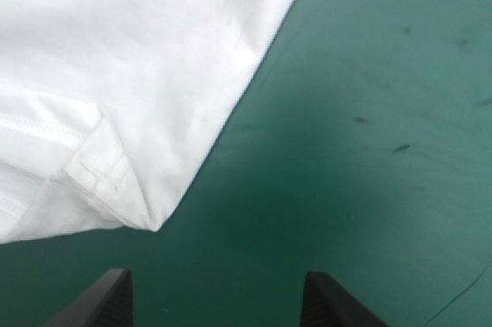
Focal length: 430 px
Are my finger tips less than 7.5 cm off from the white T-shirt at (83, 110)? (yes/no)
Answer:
No.
